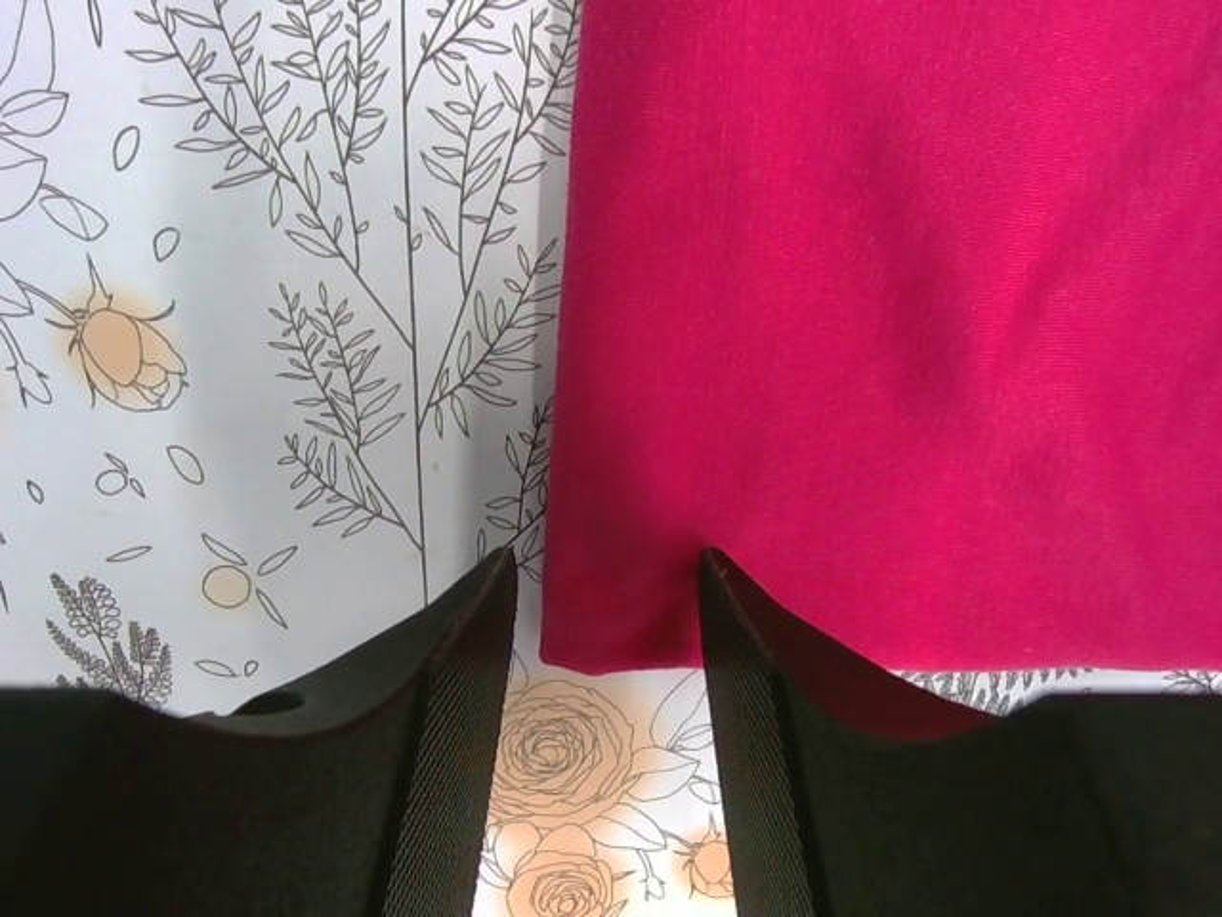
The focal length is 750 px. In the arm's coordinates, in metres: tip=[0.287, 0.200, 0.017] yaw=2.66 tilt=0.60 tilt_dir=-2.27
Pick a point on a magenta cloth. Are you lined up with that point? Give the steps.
Magenta cloth: at (892, 310)
Spot straight below the gripper: (604, 563)
Error right in the image ~ 0.054 m
Error up in the image ~ 0.050 m
Image right, in the arm's axes = (cos(yaw), sin(yaw)) = (cos(2.66), sin(2.66)) = (-0.886, 0.463)
Image up, in the arm's axes = (-sin(yaw), cos(yaw)) = (-0.463, -0.886)
Move = error right * image right + error up * image up = 0.054 * (-0.886, 0.463) + 0.050 * (-0.463, -0.886) = (-0.071, -0.019) m
New position = tip + move = (0.287, 0.200) + (-0.071, -0.019) = (0.216, 0.181) m
Distance to move = sqrt((-0.071)**2 + (-0.019)**2) = 0.073 m
Lined up (within 0.02 m)? 0.073 >= 0.02, so no
